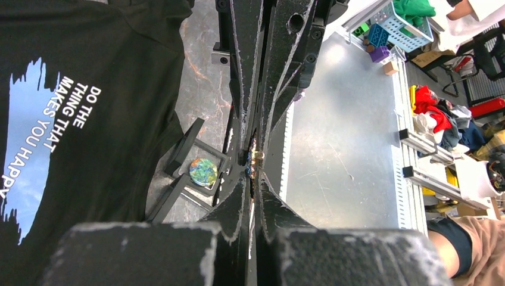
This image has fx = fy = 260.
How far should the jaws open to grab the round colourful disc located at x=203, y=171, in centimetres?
4.5cm
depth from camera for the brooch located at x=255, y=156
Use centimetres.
13.9cm
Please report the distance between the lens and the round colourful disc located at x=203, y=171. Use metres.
0.385m
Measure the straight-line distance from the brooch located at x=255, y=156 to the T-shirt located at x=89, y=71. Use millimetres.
331mm
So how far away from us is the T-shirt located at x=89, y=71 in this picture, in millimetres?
352mm
